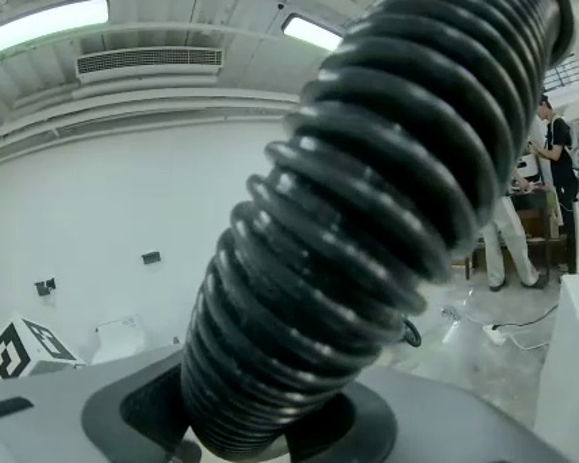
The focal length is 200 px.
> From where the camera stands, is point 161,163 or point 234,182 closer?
point 161,163
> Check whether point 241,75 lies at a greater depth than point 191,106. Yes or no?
yes
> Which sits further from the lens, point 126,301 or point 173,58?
point 126,301
